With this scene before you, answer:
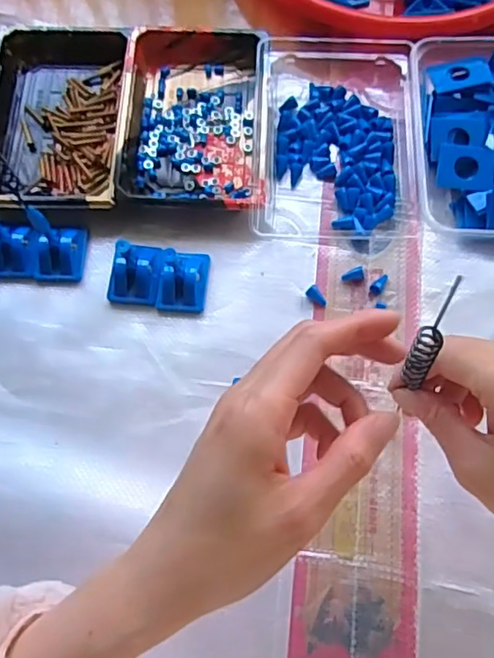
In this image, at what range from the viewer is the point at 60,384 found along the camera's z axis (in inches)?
16.11

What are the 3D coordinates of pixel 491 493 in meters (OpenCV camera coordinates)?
(0.115, 0.078, 0.266)

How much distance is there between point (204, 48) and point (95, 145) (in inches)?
4.98

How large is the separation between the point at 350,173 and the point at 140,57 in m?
0.194

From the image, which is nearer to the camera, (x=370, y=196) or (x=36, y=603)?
(x=36, y=603)

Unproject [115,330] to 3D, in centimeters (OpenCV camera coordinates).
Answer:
(-9.0, 0.1, 42.0)

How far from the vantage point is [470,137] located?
1.405 feet

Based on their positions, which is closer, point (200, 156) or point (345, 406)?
point (345, 406)

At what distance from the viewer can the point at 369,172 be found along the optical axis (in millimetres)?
444

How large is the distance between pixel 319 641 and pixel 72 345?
0.249m

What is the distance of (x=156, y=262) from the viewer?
0.421 m

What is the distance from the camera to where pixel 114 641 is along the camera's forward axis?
0.236 meters

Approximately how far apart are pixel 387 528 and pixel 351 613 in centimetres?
5.4

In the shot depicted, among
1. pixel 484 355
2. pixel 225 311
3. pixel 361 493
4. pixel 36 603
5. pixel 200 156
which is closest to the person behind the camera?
pixel 484 355

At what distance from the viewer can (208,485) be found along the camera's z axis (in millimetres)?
235

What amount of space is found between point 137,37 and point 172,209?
0.490 ft

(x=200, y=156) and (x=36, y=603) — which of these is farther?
(x=200, y=156)

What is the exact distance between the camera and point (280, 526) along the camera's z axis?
23.2 centimetres

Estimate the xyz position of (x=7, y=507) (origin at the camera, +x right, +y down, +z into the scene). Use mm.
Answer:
(-148, 111, 376)

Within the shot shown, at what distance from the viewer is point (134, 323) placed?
16.60 inches

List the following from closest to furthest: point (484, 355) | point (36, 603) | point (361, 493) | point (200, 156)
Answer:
point (484, 355) < point (36, 603) < point (361, 493) < point (200, 156)

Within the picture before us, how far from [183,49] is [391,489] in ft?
1.273

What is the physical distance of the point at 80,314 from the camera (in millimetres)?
426
